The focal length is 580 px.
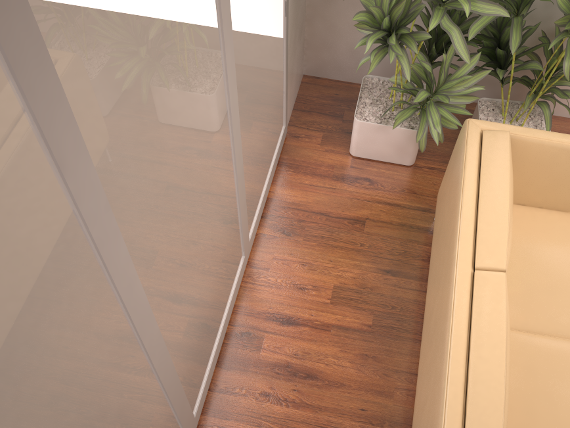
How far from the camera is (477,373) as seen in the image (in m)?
2.02

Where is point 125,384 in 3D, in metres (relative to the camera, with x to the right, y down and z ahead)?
(-0.47, 0.50, 1.67)

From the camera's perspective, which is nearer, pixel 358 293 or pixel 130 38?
pixel 130 38

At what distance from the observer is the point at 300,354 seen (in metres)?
2.94

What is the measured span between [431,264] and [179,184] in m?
1.60

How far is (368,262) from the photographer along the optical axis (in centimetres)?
329

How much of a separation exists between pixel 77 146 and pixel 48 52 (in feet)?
0.64

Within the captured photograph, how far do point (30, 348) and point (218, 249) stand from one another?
144 cm

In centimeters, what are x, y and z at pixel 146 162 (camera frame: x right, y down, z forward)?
(-37, -14, 158)

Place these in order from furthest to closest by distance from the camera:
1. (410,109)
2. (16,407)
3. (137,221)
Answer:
(410,109)
(137,221)
(16,407)

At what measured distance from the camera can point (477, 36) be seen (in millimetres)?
3310

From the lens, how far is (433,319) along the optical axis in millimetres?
2561

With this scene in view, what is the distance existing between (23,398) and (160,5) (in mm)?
983

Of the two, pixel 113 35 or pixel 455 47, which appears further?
pixel 455 47

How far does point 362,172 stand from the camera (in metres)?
3.71

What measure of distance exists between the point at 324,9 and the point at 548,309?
2318 millimetres

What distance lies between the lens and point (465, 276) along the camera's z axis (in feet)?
7.55

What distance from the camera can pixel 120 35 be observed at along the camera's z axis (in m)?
1.32

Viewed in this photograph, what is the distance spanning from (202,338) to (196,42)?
50.3 inches

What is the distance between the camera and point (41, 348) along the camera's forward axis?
46.0 inches

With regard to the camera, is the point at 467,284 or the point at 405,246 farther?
the point at 405,246

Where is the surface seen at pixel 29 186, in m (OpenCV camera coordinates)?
(-0.45, -0.05, 1.05)

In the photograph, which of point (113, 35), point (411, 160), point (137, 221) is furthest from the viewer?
point (411, 160)
